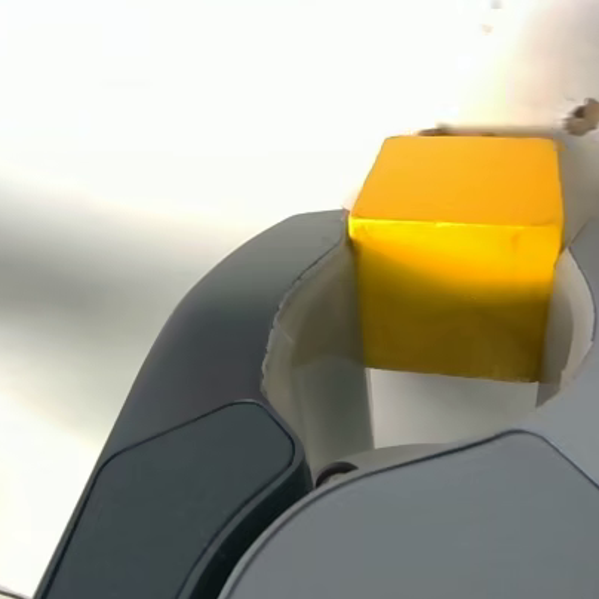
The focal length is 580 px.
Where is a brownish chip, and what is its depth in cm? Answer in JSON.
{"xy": [587, 114], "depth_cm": 14.9}
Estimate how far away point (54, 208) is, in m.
0.214
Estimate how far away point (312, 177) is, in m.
0.180
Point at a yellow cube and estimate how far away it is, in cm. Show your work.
Position in the image: (457, 251)
Edge pixels: (353, 255), (561, 255)
Size in the image = 561 - 353 = 208 px
Real size ≈ 3.7 cm
Distance from the camera = focal length × real size / size in the image = 580 × 3.7 / 208 = 10.3 cm
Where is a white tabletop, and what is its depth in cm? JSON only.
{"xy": [187, 64], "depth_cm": 16.9}
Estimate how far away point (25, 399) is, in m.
0.292
